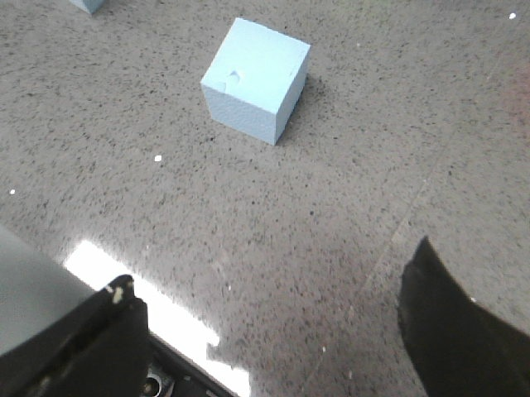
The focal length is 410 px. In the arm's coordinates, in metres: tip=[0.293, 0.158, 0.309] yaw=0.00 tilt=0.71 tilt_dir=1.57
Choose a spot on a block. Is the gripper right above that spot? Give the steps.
Block: at (252, 82)
Where the gripper would land: (273, 324)
Gap right in the image ≈ -0.010 m
Gap up in the image ≈ 0.159 m
Image right, in the arm's axes = (cos(yaw), sin(yaw)) = (cos(0.00), sin(0.00)) = (1.000, 0.000)
Image up, in the arm's axes = (-sin(yaw), cos(yaw)) = (0.000, 1.000)
Move = gap right · image right + gap up · image up = -0.010 · (1.000, 0.000) + 0.159 · (0.000, 1.000) = (-0.010, 0.159) m
Goal = tip + move = (0.293, 0.158) + (-0.010, 0.159) = (0.283, 0.317) m
Distance to move = √((-0.010)² + 0.159²) = 0.159 m
Lined up (within 0.02 m)? 0.159 ≥ 0.02, so no
